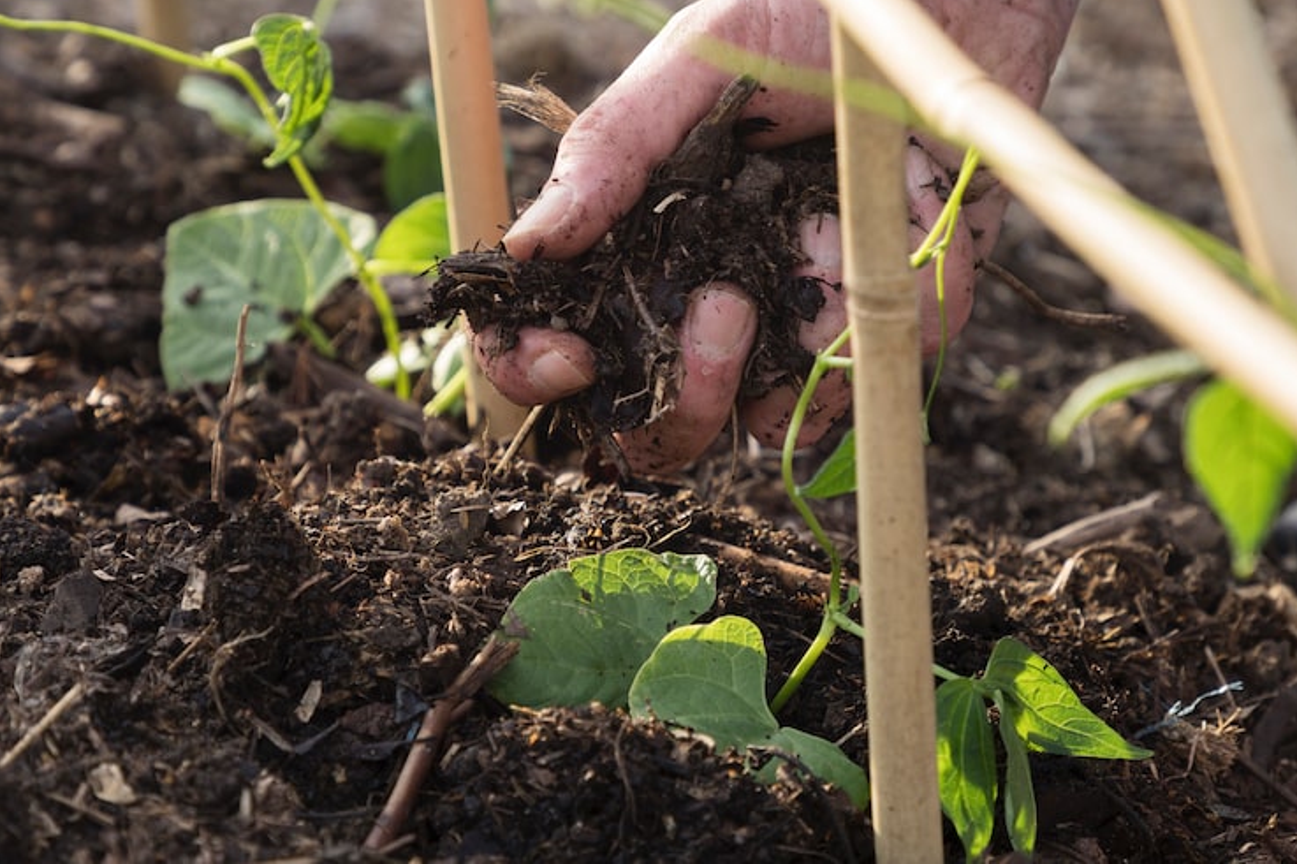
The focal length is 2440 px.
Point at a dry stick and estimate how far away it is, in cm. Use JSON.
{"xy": [437, 734], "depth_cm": 56.7}
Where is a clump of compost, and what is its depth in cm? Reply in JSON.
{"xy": [664, 264], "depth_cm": 63.8}
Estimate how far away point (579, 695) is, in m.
0.577
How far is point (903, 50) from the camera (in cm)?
45.1
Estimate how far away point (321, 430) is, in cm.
75.3
